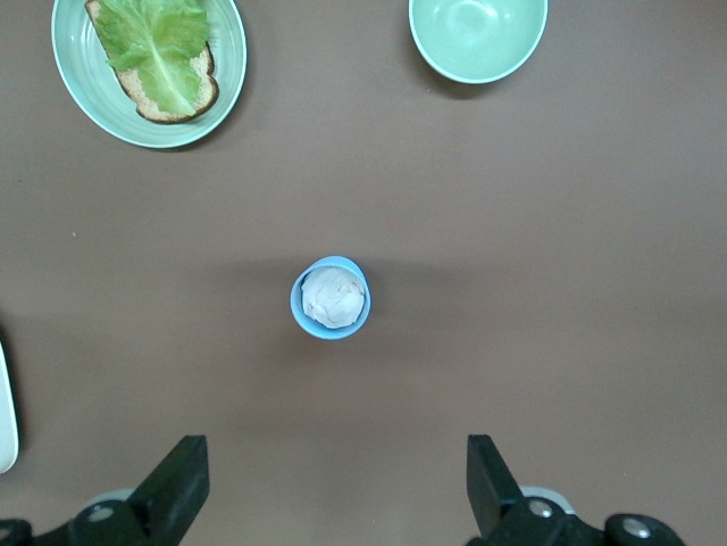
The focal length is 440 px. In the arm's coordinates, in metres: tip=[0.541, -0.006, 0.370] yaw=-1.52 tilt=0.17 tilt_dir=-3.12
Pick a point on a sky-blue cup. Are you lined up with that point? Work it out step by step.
Sky-blue cup: pixel (309, 324)
Spot straight below the gripper: (359, 250)
Offset right in the picture ≈ -0.051 m
Offset up in the picture ≈ -0.058 m
Picture right, in the arm's axes = (cos(yaw), sin(yaw)) = (cos(-1.52), sin(-1.52)) = (0.051, -0.999)
Picture up, in the arm's axes = (-sin(yaw), cos(yaw)) = (0.999, 0.051)
Move = offset right · picture right + offset up · picture up = -0.051 · (0.051, -0.999) + (-0.058) · (0.999, 0.051) = (-0.061, 0.048) m
Target = tip + move = (0.541, -0.006) + (-0.061, 0.048) = (0.480, 0.042) m
Distance to move = √((-0.061)² + 0.048²) = 0.078 m
Lined up (within 0.02 m)? 0.078 ≥ 0.02, so no
